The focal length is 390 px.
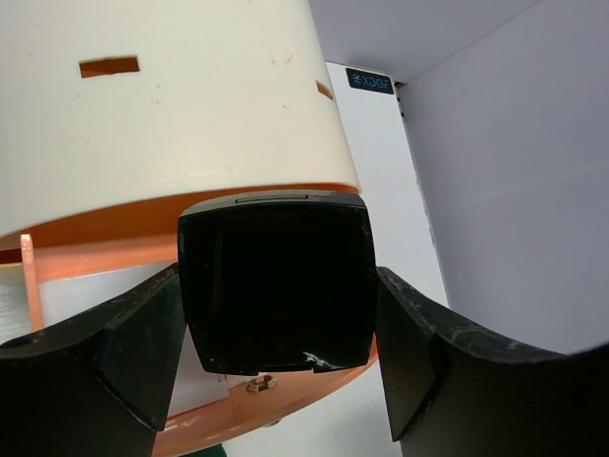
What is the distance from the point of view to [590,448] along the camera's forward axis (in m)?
0.044

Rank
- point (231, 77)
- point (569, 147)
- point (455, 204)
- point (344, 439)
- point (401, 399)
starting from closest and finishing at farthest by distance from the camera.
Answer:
point (401, 399), point (231, 77), point (344, 439), point (569, 147), point (455, 204)

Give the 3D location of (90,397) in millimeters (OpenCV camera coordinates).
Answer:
(-43, 34, 75)

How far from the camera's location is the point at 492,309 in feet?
2.146

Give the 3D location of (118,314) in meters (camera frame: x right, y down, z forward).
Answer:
(-0.045, 0.021, 0.092)

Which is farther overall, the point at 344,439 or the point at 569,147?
the point at 569,147

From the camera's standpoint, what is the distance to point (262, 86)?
18.1 cm

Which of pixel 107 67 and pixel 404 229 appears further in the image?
pixel 404 229

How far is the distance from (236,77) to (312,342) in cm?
11.8

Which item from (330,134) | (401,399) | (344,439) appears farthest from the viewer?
(344,439)

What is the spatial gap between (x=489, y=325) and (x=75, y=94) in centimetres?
68.8

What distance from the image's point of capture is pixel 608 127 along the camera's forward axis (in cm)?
51.1

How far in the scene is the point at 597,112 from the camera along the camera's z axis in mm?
518

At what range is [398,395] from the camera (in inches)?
4.36

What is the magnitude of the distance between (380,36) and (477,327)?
1.828 ft

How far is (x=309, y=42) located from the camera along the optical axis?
22.2cm

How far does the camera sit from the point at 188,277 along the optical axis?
0.425 feet

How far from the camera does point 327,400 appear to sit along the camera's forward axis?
467 millimetres

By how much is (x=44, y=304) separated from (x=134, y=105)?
3.61 inches

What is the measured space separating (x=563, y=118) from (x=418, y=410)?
1.966 feet

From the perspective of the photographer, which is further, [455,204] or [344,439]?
[455,204]

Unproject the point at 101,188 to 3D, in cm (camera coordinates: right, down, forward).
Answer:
(-7.6, -1.5, 14.2)

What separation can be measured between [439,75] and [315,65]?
545 millimetres
